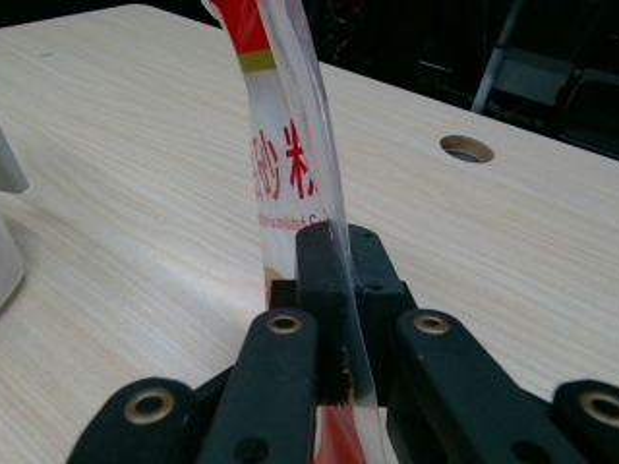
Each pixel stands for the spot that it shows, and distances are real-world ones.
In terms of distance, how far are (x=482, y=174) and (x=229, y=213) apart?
0.216 meters

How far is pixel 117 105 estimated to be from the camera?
1.259 ft

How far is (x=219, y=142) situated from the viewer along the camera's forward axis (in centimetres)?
35.3

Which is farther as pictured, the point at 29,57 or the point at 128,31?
the point at 128,31

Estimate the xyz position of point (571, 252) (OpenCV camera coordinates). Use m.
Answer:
(0.181, 0.014, 0.294)

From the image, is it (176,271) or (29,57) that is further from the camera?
(29,57)

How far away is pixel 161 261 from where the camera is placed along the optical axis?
0.247m

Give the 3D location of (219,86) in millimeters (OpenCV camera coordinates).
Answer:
(-94, -153, 437)

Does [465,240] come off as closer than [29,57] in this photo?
Yes

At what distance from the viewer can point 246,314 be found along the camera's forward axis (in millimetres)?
226

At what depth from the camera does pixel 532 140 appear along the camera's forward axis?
41.6 cm

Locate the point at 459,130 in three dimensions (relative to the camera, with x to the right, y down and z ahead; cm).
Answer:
(14.6, -9.9, 41.4)

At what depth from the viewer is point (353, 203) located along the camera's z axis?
30.9cm

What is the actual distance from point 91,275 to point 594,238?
33.9 centimetres

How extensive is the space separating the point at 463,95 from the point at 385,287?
194.3cm

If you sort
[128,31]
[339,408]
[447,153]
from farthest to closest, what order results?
[128,31] > [447,153] > [339,408]

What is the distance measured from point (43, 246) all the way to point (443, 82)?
1872 millimetres

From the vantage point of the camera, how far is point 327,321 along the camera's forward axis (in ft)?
0.258

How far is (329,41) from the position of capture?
1.869 m

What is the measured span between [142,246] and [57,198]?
79 mm

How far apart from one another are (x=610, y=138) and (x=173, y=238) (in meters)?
1.006

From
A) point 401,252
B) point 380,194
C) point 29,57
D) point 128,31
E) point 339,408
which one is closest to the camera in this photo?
point 339,408

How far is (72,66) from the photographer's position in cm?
43.6
